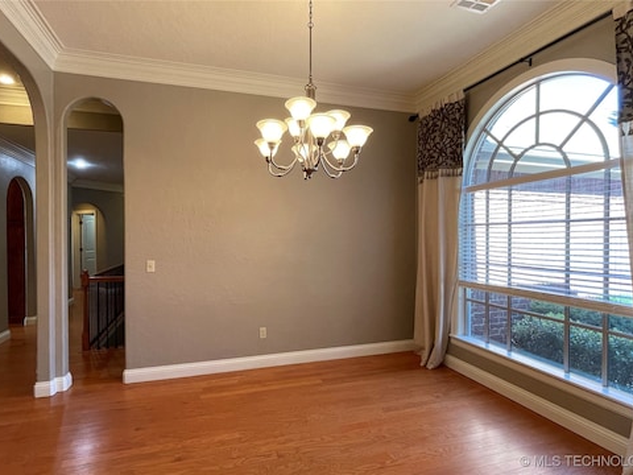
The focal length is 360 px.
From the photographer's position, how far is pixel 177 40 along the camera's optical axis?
9.60 feet

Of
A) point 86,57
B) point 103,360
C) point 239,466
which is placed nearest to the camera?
point 239,466

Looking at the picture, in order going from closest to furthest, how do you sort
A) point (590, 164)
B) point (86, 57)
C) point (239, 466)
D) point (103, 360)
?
1. point (239, 466)
2. point (590, 164)
3. point (86, 57)
4. point (103, 360)

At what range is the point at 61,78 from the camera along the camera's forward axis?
3.09 m

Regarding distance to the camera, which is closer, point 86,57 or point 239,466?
point 239,466

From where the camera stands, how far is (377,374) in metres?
3.66

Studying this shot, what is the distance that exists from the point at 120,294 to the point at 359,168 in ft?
15.5

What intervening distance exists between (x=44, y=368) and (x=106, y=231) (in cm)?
756

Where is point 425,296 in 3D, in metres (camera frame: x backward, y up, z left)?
(-4.00, -0.65, -1.19)

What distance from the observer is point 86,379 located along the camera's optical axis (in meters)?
3.37

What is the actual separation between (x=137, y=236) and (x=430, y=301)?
10.3ft

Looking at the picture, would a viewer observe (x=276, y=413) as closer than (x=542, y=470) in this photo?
No

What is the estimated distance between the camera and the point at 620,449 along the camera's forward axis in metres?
2.38

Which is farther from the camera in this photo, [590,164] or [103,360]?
[103,360]

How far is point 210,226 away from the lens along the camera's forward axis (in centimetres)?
358

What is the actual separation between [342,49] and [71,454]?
368 cm

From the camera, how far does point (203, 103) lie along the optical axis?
354 cm

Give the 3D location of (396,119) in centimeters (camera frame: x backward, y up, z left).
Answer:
(-432, 142, -95)

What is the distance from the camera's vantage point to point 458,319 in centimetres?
387

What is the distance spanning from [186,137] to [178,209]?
2.35ft

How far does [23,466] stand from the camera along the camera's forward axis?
2093 millimetres

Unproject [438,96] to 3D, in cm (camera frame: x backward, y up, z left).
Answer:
(-400, 155, -134)

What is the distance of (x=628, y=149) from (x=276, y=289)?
119 inches
